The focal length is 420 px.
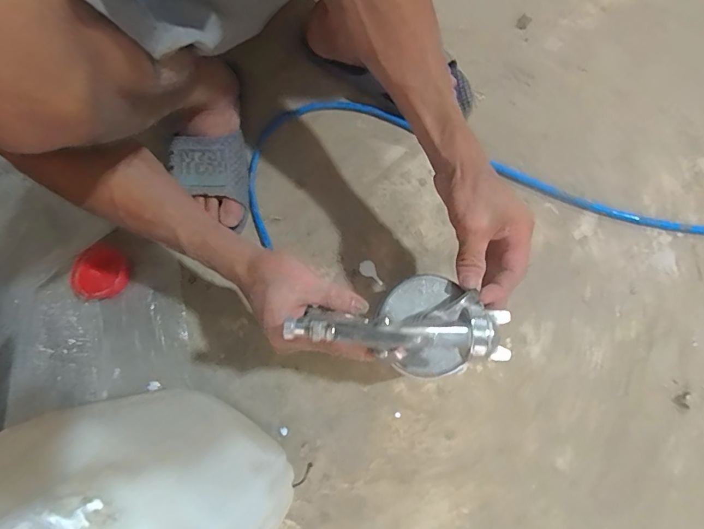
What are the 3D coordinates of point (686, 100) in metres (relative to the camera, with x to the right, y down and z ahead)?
(0.434, -0.212, 0.546)

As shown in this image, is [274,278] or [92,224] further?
[92,224]

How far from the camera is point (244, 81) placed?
1.979 feet

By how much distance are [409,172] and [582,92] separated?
0.846ft

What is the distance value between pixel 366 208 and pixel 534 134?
9.56 inches

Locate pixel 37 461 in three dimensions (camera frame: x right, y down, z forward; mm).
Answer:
(-189, 119, 254)

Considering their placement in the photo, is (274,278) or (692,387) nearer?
(274,278)

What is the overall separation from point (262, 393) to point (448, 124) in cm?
37.0

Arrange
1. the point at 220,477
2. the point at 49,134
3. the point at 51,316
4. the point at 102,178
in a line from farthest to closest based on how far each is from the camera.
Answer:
the point at 51,316 → the point at 102,178 → the point at 220,477 → the point at 49,134

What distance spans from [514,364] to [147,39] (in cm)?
47.2

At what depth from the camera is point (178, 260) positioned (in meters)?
0.56

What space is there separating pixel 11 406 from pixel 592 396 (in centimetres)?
65.7

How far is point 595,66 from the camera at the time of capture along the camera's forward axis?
1.861 feet

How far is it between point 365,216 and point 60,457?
15.47 inches

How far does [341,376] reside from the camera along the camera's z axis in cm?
51.2

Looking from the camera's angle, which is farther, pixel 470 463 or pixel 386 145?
pixel 386 145

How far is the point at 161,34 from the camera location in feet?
0.89

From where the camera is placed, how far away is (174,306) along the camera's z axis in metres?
0.54

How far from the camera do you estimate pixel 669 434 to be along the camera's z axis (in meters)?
0.47

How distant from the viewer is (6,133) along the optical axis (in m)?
0.21

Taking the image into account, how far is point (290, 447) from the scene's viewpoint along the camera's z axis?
0.50 m

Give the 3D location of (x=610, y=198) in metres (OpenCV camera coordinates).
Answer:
(0.322, -0.082, 0.523)

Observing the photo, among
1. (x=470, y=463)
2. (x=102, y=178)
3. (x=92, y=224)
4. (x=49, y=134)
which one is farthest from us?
(x=92, y=224)
